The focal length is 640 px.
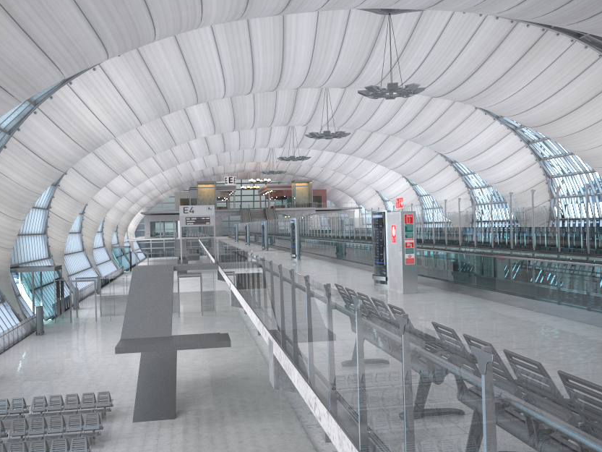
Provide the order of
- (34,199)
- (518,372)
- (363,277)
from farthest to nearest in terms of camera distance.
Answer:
(34,199), (363,277), (518,372)

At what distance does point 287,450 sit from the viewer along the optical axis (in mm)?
18679

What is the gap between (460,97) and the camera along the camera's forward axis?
4898 cm

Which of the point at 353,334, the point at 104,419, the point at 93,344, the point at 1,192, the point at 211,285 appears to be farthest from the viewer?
the point at 211,285

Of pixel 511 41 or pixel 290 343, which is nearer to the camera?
pixel 290 343

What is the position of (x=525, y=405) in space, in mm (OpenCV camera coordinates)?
(759, 607, 2165)

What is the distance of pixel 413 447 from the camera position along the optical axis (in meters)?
3.31

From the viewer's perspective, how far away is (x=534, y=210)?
1383 centimetres

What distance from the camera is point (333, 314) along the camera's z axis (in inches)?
201

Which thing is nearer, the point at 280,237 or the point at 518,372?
the point at 518,372

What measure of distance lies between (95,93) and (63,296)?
15.9 meters

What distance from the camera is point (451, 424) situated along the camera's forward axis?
280cm

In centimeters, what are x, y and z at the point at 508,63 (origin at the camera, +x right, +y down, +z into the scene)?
(1405, -1101, 4324)

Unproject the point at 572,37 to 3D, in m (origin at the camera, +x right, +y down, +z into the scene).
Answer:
(17.35, -12.04, 40.72)

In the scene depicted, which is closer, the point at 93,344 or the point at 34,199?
the point at 93,344

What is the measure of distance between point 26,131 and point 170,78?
914 cm

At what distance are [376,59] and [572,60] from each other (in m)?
13.1

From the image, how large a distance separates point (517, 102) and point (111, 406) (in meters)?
36.9

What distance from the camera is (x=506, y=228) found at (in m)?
15.1

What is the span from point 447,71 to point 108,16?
27116 mm

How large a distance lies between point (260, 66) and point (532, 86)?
1927 centimetres

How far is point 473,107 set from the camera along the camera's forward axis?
198 ft

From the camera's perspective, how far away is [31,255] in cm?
5297
